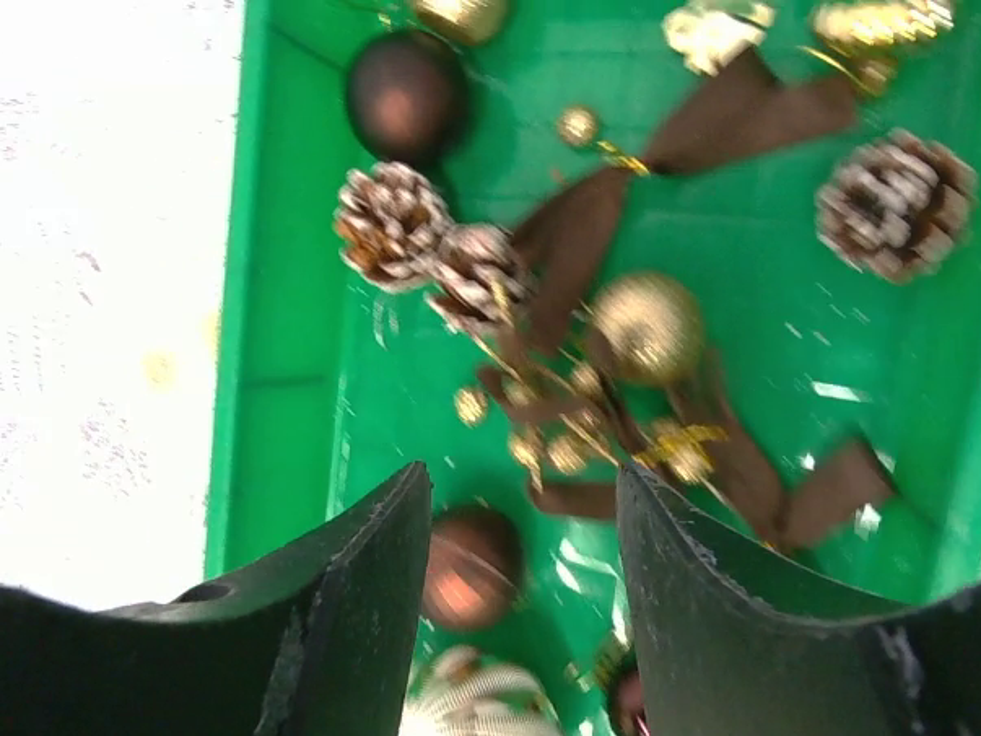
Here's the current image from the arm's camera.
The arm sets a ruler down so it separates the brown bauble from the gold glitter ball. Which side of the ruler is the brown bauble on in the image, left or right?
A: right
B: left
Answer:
B
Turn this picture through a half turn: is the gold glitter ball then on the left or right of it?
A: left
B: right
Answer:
A
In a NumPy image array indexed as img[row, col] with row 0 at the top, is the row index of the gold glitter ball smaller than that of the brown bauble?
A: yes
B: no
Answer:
A
